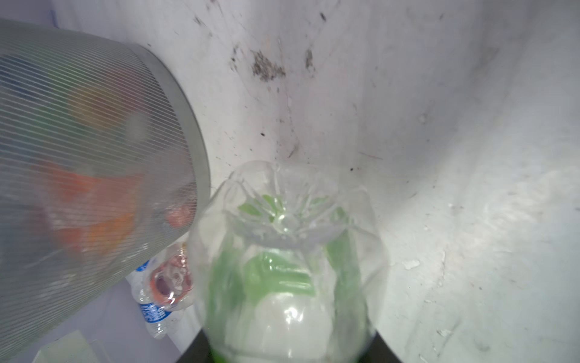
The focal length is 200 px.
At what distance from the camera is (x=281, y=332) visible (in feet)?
0.212

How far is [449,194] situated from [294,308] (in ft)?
0.308

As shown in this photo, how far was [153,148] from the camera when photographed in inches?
6.44

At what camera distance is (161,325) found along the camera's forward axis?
352mm

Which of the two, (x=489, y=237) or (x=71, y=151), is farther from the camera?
(x=71, y=151)

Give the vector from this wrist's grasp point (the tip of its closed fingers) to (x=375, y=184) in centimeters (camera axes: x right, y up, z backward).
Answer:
(5.5, 4.6, -2.9)

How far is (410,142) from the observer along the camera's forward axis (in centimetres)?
10.6

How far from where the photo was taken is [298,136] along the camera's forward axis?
14.2 cm

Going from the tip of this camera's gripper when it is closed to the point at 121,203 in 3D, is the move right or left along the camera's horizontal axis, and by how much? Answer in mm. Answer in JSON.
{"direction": "left", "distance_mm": 117}

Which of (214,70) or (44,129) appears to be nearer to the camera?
(44,129)

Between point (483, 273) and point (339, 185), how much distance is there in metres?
0.085

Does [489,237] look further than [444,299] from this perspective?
No

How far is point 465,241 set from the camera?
10.7cm

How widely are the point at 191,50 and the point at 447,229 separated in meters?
0.218

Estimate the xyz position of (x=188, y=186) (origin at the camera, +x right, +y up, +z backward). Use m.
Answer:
(-0.093, -0.010, -0.195)

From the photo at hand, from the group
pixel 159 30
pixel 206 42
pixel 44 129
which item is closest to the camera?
pixel 44 129

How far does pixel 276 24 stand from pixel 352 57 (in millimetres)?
53

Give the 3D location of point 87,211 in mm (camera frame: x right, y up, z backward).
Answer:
(-128, -22, -131)

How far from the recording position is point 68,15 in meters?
0.279

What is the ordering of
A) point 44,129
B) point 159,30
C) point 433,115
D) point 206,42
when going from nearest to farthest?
1. point 433,115
2. point 44,129
3. point 206,42
4. point 159,30

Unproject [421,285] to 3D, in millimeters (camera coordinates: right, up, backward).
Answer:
(84, -64, -127)

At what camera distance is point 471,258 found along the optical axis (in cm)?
10.8

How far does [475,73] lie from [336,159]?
0.073m

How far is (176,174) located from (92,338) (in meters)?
0.657

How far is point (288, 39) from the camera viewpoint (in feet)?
0.408

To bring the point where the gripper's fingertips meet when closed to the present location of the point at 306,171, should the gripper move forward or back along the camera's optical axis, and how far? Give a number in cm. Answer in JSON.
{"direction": "forward", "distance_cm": 5.3}

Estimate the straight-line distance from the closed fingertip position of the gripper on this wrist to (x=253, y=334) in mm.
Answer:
32
